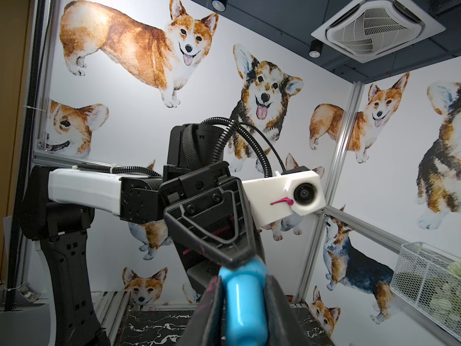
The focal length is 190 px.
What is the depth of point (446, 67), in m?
0.55
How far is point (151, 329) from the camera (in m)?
0.57
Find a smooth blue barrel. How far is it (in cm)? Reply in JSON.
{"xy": [242, 299], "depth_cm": 7.9}
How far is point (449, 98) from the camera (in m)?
0.54
